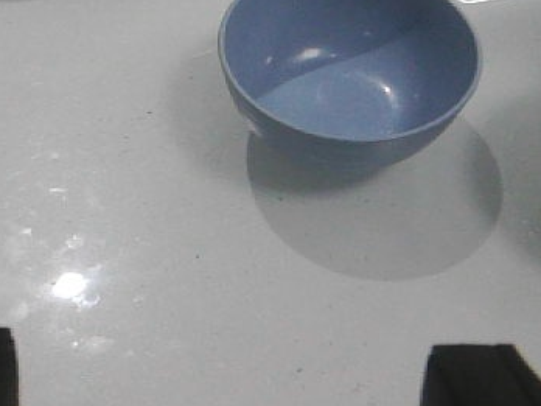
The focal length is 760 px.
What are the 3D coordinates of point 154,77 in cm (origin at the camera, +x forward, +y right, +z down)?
(45.3, -6.9, -7.5)

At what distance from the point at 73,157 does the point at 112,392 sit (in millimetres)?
139

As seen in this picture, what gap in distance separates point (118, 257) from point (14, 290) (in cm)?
5.2

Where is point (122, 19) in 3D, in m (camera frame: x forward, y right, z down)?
(0.481, -0.094, -0.116)

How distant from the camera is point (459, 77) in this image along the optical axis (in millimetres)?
401

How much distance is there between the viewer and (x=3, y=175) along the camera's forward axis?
15.89 inches

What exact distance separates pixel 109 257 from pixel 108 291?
1.9 cm

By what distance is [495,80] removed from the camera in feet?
1.52

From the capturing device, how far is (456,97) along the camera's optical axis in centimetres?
38.9

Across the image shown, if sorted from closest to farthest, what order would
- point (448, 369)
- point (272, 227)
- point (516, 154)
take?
point (448, 369) < point (272, 227) < point (516, 154)

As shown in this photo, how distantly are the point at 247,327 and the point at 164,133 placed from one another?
13.0 centimetres

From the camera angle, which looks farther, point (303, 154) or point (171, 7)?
point (171, 7)

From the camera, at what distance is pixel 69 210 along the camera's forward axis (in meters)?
0.39

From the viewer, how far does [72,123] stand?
428 mm

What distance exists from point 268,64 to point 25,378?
21.7cm

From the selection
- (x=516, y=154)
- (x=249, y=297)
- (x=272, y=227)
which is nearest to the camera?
(x=249, y=297)

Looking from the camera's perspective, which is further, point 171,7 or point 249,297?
point 171,7

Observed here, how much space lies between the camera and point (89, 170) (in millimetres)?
409

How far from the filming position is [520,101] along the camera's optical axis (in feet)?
1.49

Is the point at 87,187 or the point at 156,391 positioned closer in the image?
the point at 156,391

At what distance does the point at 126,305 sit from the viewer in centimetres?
36.1

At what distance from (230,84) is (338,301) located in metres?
0.12

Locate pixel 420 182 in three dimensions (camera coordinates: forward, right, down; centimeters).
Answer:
(41.6, 8.1, -1.1)
